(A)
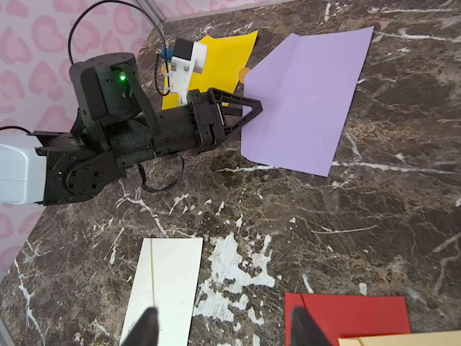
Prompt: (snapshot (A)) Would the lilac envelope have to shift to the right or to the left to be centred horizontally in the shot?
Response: left

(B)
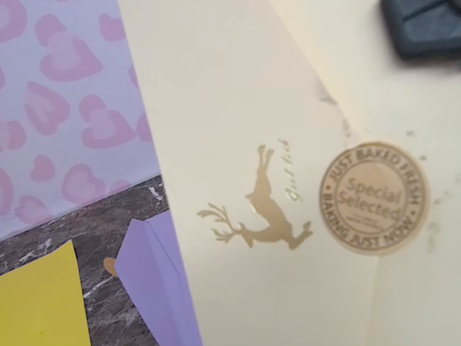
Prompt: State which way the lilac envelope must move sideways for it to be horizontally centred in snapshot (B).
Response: right

